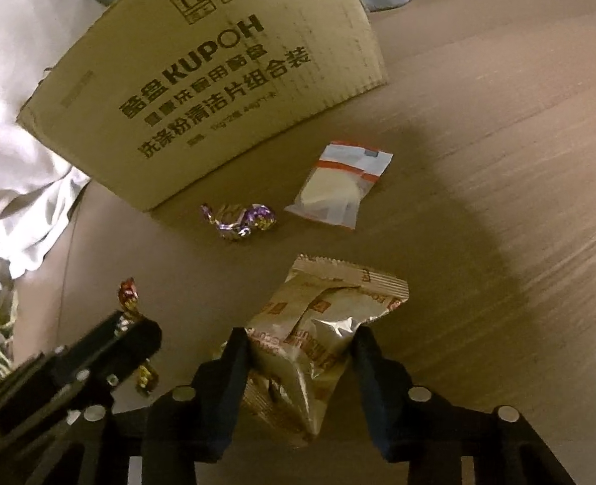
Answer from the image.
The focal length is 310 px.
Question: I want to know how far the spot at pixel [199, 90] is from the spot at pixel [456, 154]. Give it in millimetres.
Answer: 158 millimetres.

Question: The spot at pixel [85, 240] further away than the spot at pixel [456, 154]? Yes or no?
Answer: Yes.

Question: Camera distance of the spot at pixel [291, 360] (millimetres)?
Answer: 99 millimetres.

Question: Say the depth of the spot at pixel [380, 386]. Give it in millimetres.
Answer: 79 millimetres.

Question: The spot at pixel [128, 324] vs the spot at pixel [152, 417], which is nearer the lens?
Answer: The spot at pixel [152, 417].

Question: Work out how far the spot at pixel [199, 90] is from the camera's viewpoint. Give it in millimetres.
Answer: 169 millimetres.

